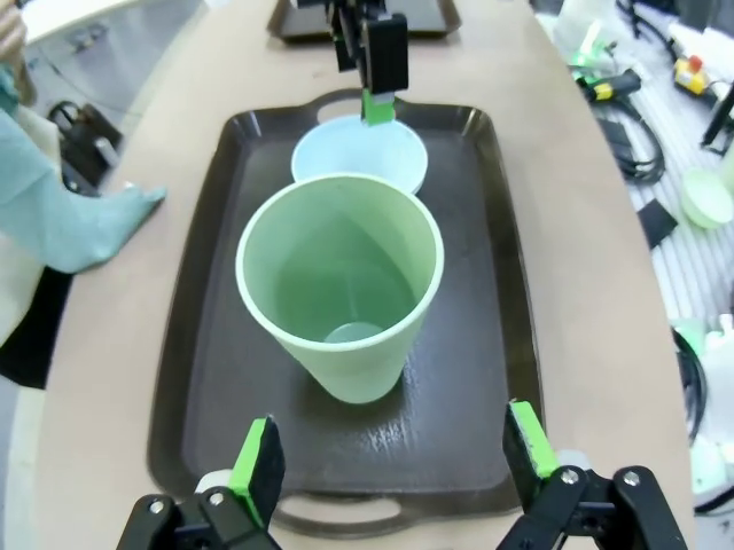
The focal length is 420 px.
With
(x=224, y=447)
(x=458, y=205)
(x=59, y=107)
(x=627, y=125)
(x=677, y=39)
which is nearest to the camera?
(x=224, y=447)

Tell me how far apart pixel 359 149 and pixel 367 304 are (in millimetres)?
140

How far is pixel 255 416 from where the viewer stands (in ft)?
0.97

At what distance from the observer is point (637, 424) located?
0.28m

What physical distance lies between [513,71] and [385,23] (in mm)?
344

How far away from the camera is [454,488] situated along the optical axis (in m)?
0.27

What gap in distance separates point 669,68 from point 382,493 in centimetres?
115.6

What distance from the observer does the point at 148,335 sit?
1.093 feet

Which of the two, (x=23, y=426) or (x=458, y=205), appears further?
(x=23, y=426)

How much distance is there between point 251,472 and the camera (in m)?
0.10

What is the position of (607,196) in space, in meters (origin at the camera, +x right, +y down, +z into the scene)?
(0.258, -0.091, 0.390)

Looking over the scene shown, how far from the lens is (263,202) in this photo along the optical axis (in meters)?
0.39

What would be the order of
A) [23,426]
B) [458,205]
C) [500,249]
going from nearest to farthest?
[500,249] → [458,205] → [23,426]

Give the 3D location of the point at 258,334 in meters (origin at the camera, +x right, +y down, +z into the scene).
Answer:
(-0.087, 0.042, 0.327)

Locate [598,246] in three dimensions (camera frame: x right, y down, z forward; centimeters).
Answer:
(22.4, -3.4, 36.2)

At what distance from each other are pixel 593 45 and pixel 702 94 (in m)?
0.34

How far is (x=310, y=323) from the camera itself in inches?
10.89

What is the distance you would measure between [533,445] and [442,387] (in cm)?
20.3

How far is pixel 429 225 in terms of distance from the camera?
0.18 meters

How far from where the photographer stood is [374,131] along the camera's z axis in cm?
35.6

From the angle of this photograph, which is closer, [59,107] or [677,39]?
[677,39]

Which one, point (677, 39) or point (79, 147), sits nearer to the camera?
point (677, 39)

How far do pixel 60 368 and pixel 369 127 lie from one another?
37.2 cm
